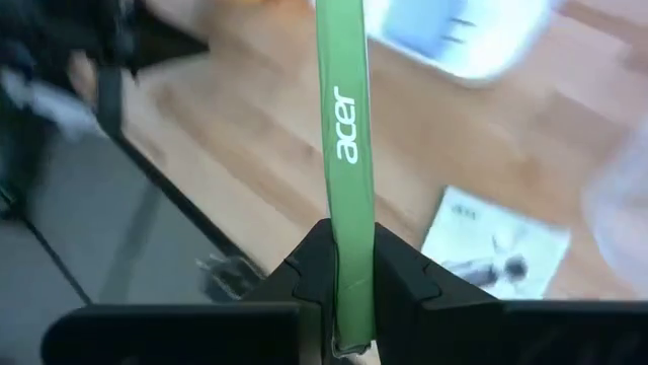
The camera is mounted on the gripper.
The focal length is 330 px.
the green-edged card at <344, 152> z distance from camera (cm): 9
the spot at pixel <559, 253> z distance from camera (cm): 22
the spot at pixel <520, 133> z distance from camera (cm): 23
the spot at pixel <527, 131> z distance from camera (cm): 23
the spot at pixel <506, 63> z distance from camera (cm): 23
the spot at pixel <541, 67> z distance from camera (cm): 22
